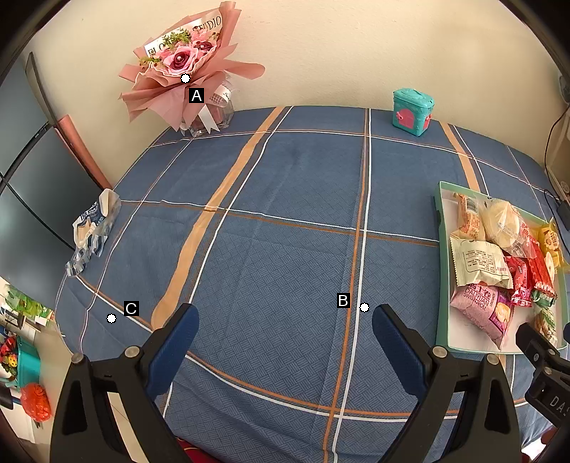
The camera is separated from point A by 317 millimeters.
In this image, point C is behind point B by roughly 40 millimeters.
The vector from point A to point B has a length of 507 millimeters.
